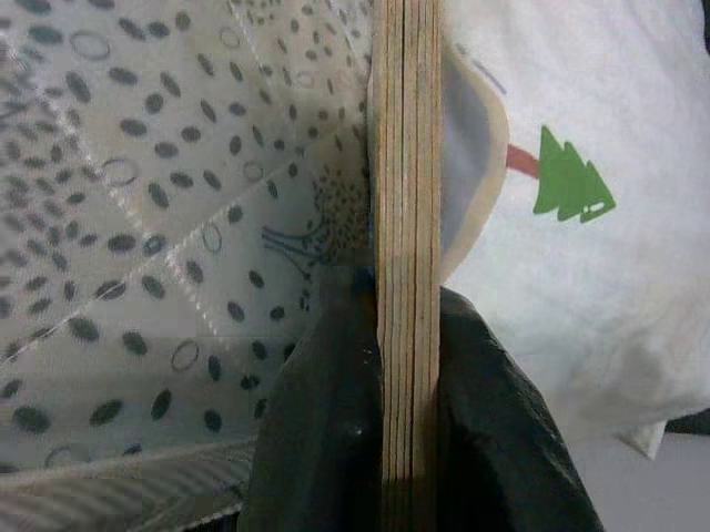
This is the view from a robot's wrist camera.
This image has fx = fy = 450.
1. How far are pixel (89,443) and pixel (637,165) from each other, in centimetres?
around 23.6 centimetres
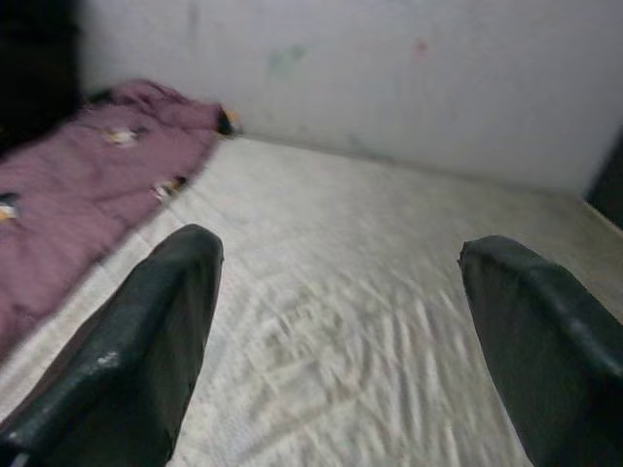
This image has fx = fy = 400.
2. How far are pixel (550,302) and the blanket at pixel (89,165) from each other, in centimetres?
around 110.3 centimetres
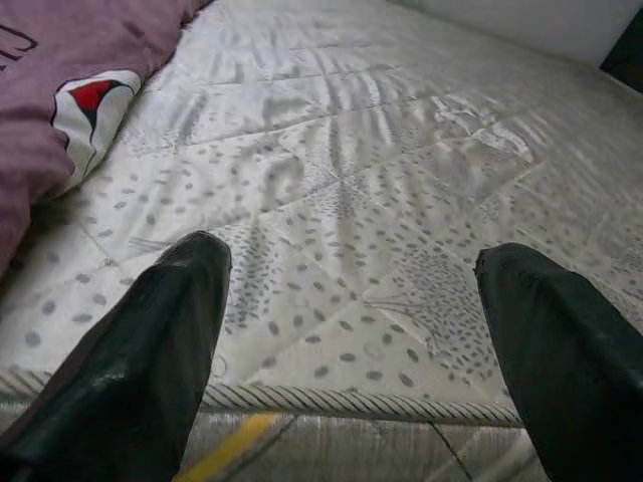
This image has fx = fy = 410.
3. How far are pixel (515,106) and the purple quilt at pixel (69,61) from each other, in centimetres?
around 70.5 centimetres
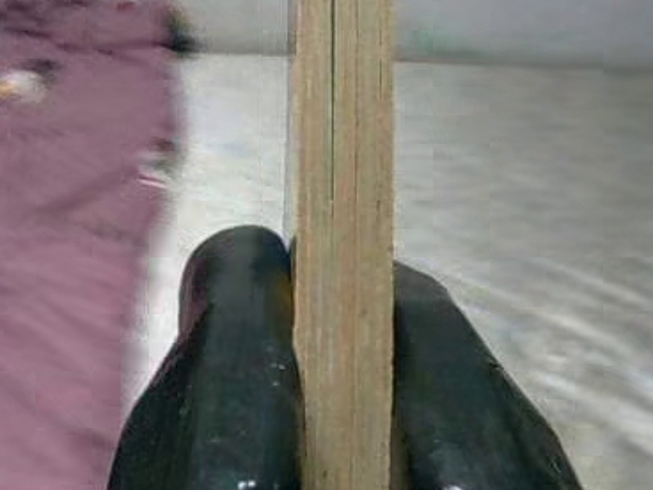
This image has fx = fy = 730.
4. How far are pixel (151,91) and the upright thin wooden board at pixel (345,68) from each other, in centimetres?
around 105.8 centimetres
